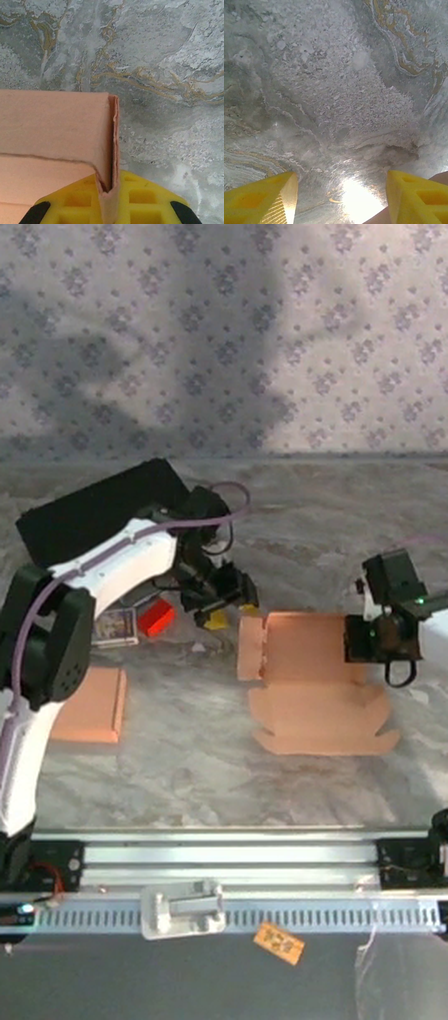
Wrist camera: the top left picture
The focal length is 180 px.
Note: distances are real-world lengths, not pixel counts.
Q1. Distance, the spot at pixel (174,106) to the spot at pixel (55,195)? No need to be exact.
A1. 10 centimetres

Q2. Which of these two is further from the camera: the spot at pixel (41,84), the spot at pixel (55,195)?
A2. the spot at pixel (41,84)

Q3. Estimate the real-world distance between the spot at pixel (148,67) and the spot at pixel (41,84). No need to be exact.
A3. 9 centimetres

Q4. What's the distance to the spot at pixel (155,150) from the camera position? No need to be exact.
A4. 14 centimetres

